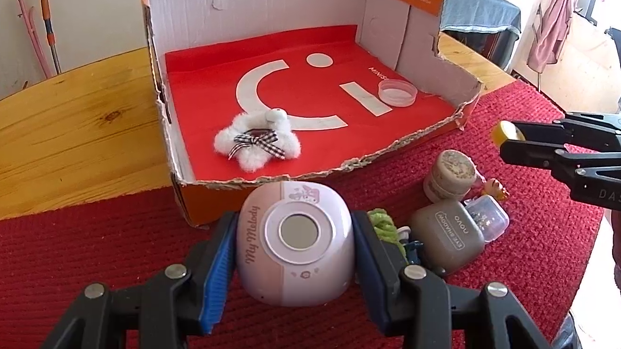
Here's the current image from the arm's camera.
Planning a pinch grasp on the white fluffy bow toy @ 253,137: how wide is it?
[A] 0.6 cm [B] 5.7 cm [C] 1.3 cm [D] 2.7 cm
B
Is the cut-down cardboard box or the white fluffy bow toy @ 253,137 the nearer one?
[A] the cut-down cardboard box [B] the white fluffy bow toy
B
